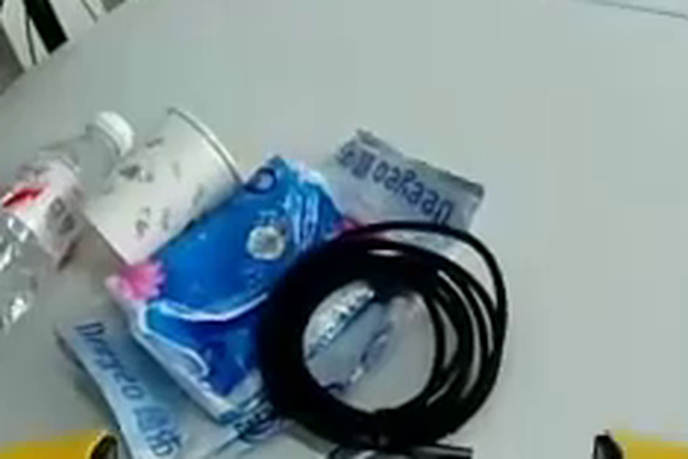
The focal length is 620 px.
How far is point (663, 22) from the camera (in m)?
0.44
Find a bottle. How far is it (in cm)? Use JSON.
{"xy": [4, 269], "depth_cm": 32.6}
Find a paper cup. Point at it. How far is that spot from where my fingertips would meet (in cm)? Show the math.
Where the fingertips would meet: at (389, 417), depth ~ 12.8 cm
Paper cup: at (180, 169), depth ~ 32.7 cm
Ahead = object depth - fingertip depth = 32.7 - 12.8 = 19.9 cm
Right of the fingertips ~ -9.6 cm
Down from the fingertips ~ -5.2 cm
Distance = sqrt(ahead**2 + right**2 + down**2) = sqrt(19.9**2 + (-9.6)**2 + (-5.2)**2) = 22.7 cm
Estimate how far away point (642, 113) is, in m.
0.36
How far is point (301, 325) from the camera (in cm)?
27.2
